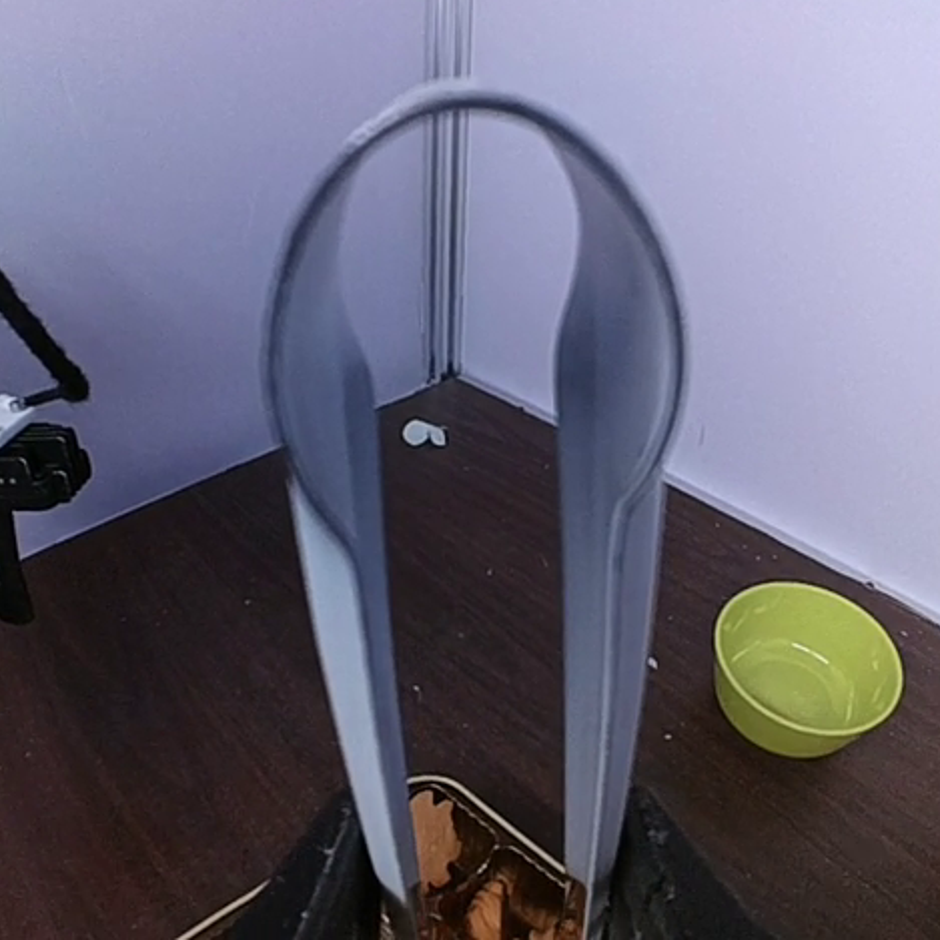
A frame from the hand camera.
finger-to-green bowl at (808, 674) gap - 34.3 centimetres
